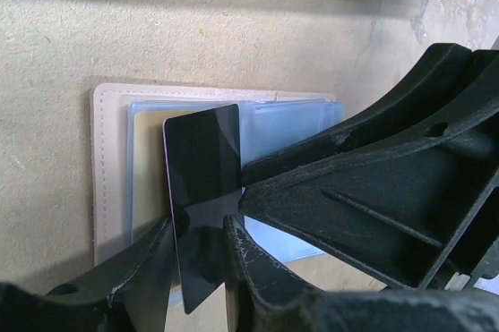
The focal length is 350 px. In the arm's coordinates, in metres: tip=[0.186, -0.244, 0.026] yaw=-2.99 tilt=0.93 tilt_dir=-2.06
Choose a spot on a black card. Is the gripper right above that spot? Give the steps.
Black card: pixel (201, 169)
Going straight down, the gripper lands at: (183, 217)
Error right in the picture ≈ 0.010 m
Error up in the picture ≈ 0.021 m
Picture right, in the arm's axes = (cos(yaw), sin(yaw)) = (cos(-2.99), sin(-2.99)) = (-0.989, -0.151)
Picture up, in the arm's axes = (-sin(yaw), cos(yaw)) = (0.151, -0.989)
Move = error right × picture right + error up × picture up = 0.010 × (-0.989, -0.151) + 0.021 × (0.151, -0.989) = (-0.007, -0.022) m
Goal = tip + move = (0.186, -0.244) + (-0.007, -0.022) = (0.179, -0.266) m
Length of the move = √((-0.007)² + (-0.022)²) = 0.023 m
Lined up (within 0.02 m)? 0.023 ≥ 0.02, so no
